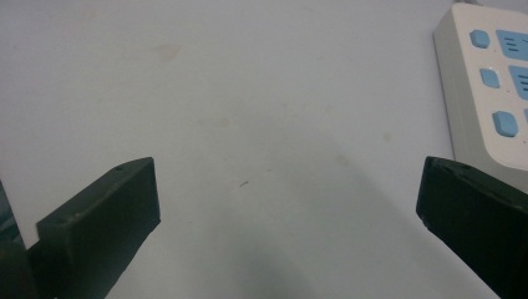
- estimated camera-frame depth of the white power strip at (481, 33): 9 inches
